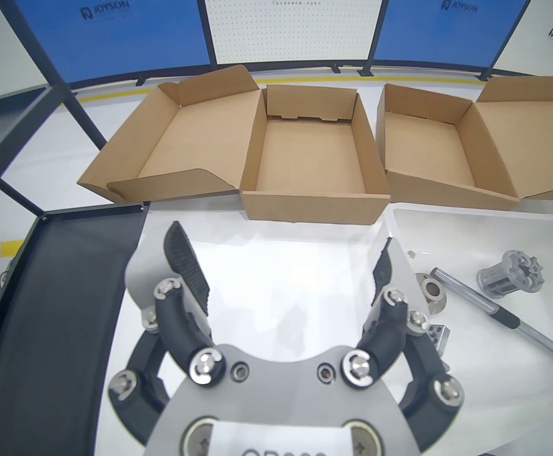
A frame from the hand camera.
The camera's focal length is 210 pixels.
more distant of the spot at pixel (139, 182) / the spot at pixel (128, 385): the spot at pixel (139, 182)
estimated depth of the rod @ (467, 291): 0.271 m
the spot at pixel (131, 300) to the spot at pixel (117, 404) depth separation: 0.217 m
the spot at pixel (295, 259) depth value: 0.308 m
the rod @ (467, 291) to the spot at pixel (128, 385) straight line: 0.383 m
the spot at pixel (131, 188) z distance from camera: 0.295 m
distance from camera to the spot at pixel (382, 272): 0.103 m
